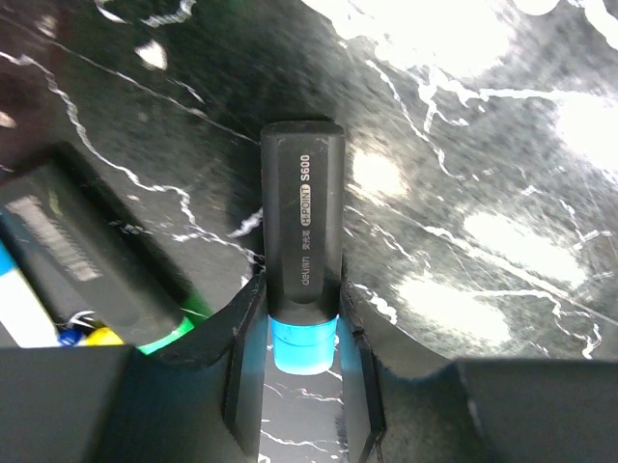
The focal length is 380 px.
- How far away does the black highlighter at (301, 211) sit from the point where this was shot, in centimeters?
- 11.3 cm
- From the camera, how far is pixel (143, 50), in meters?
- 0.098 m
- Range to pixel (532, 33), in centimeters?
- 10.1 cm
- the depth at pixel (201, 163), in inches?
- 4.7 in
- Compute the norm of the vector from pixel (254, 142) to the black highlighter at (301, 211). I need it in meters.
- 0.026 m
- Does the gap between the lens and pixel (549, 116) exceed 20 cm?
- no
